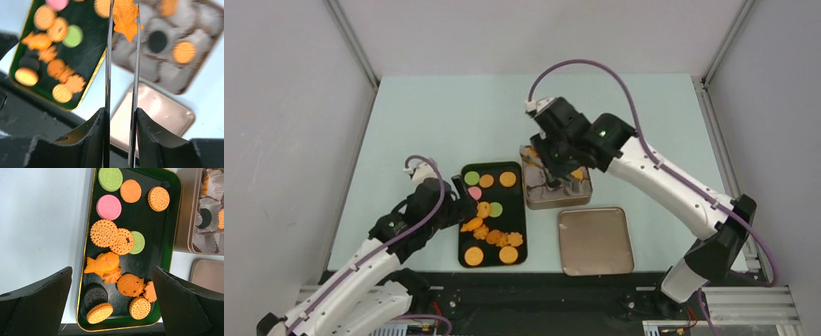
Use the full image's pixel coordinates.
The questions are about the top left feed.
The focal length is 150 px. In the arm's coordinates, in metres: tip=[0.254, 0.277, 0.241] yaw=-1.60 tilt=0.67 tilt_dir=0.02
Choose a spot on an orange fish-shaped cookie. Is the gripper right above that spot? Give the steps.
Orange fish-shaped cookie: pixel (126, 19)
Going straight down, the gripper lands at: (125, 79)
Error right in the image ≈ 0.005 m
Error up in the image ≈ 0.100 m
Image right, in the arm's axes = (cos(yaw), sin(yaw)) = (cos(-1.60), sin(-1.60)) = (-0.029, -1.000)
Image up, in the arm's axes = (-sin(yaw), cos(yaw)) = (1.000, -0.029)
Move = error right × image right + error up × image up = 0.005 × (-0.029, -1.000) + 0.100 × (1.000, -0.029) = (0.100, -0.008) m
Target = tip + move = (0.254, 0.277) + (0.100, -0.008) = (0.354, 0.269) m
Distance to move = √(0.100² + (-0.008)²) = 0.100 m
Lined up (within 0.02 m)? 0.100 ≥ 0.02, so no
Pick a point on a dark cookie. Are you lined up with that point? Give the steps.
Dark cookie: pixel (157, 41)
Going straight down, the gripper lands at: (125, 79)
Error right in the image ≈ 0.071 m
Error up in the image ≈ 0.086 m
Image right, in the arm's axes = (cos(yaw), sin(yaw)) = (cos(-1.60), sin(-1.60)) = (-0.029, -1.000)
Image up, in the arm's axes = (-sin(yaw), cos(yaw)) = (1.000, -0.029)
Move = error right × image right + error up × image up = 0.071 × (-0.029, -1.000) + 0.086 × (1.000, -0.029) = (0.084, -0.073) m
Target = tip + move = (0.254, 0.277) + (0.084, -0.073) = (0.338, 0.204) m
Distance to move = √(0.084² + (-0.073)²) = 0.111 m
Lined up (within 0.02 m)? 0.111 ≥ 0.02, so no
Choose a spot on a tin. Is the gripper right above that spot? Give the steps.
Tin: pixel (221, 23)
Going straight down, the gripper lands at: (125, 79)
Error right in the image ≈ 0.194 m
Error up in the image ≈ 0.119 m
Image right, in the arm's axes = (cos(yaw), sin(yaw)) = (cos(-1.60), sin(-1.60)) = (-0.029, -1.000)
Image up, in the arm's axes = (-sin(yaw), cos(yaw)) = (1.000, -0.029)
Move = error right × image right + error up × image up = 0.194 × (-0.029, -1.000) + 0.119 × (1.000, -0.029) = (0.113, -0.197) m
Target = tip + move = (0.254, 0.277) + (0.113, -0.197) = (0.367, 0.080) m
Distance to move = √(0.113² + (-0.197)²) = 0.227 m
Lined up (within 0.02 m)? 0.227 ≥ 0.02, so no
